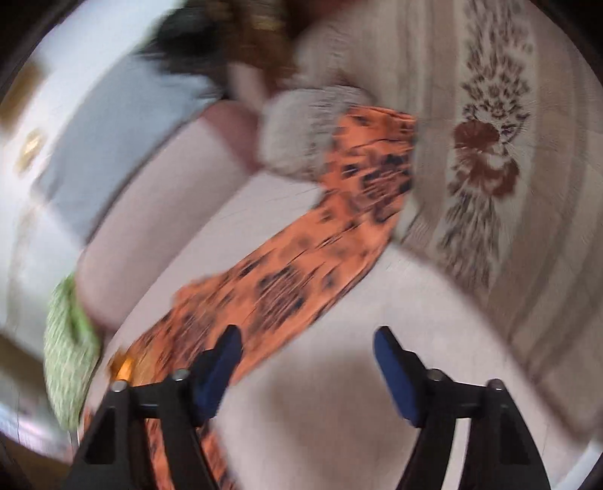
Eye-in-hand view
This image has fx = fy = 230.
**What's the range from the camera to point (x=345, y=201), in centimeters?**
Maybe 24.6 cm.

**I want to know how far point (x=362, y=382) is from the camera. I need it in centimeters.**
Roughly 16.7 cm.

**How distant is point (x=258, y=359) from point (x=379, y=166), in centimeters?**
Estimated: 22.6 cm.

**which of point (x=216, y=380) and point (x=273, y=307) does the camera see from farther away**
Point (x=273, y=307) is farther.

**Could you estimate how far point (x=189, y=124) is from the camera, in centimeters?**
I'd estimate 48.3 cm.

